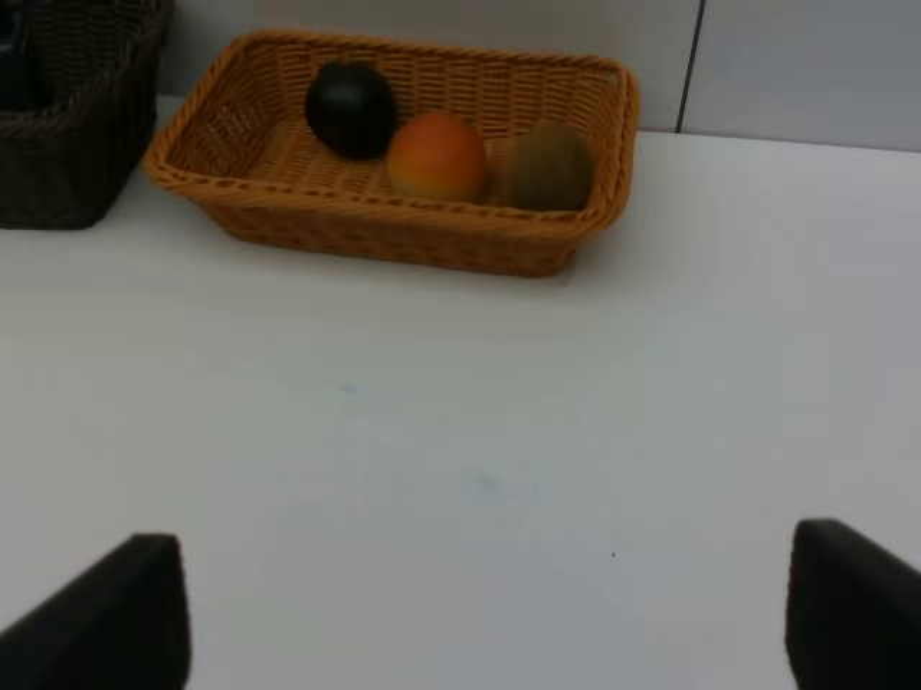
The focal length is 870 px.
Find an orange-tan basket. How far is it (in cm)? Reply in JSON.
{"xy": [238, 150], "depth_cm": 61.9}
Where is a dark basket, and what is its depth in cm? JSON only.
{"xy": [68, 154], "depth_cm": 54.2}
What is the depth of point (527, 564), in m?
0.416
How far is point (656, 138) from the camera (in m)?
0.658
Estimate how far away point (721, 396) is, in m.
0.486
